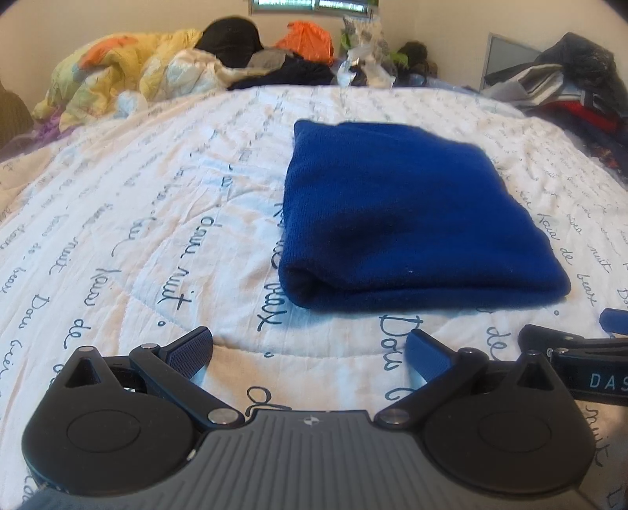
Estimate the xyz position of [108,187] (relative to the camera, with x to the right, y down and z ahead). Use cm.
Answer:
(-23.6, -8.8, 27.7)

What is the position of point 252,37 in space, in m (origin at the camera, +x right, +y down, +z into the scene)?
(-0.203, -0.813, 0.812)

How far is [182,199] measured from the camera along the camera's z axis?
251mm

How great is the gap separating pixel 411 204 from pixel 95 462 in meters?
0.212

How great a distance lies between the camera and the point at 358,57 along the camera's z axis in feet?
2.412

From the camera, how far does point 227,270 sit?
18.7cm

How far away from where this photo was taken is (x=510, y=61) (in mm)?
1447

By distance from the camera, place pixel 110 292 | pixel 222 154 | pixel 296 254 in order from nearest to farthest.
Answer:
pixel 296 254, pixel 110 292, pixel 222 154

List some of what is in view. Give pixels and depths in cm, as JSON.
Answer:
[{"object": "white quilt", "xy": [156, 219], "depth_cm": 22.8}]

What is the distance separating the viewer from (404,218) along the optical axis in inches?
7.35

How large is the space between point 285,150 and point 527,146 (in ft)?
1.569

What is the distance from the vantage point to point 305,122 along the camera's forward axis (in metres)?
0.333

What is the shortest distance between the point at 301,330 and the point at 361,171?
0.129m

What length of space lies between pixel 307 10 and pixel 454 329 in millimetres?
2565

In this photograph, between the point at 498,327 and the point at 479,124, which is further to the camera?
the point at 479,124

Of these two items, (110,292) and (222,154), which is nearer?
(110,292)

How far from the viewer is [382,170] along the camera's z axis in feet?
0.716

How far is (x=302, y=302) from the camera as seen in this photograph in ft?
0.515
